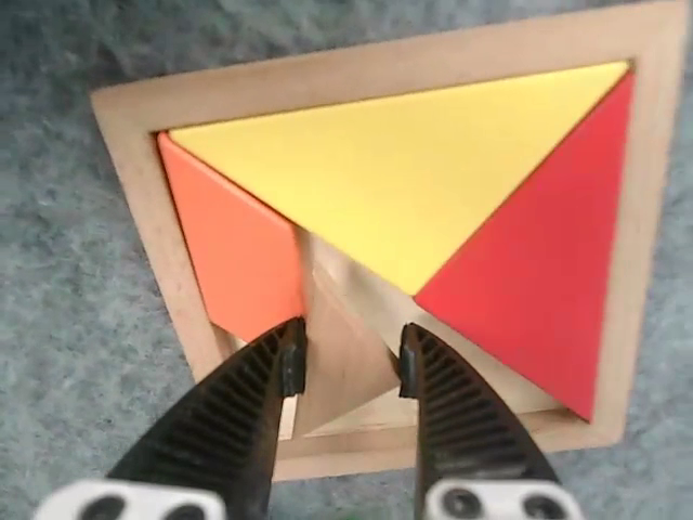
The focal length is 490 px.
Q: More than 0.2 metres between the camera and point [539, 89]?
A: No
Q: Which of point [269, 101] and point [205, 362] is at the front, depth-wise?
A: point [269, 101]
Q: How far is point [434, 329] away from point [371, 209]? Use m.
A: 0.045
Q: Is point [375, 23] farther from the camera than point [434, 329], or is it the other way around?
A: point [434, 329]
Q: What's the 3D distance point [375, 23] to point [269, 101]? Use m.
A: 0.029
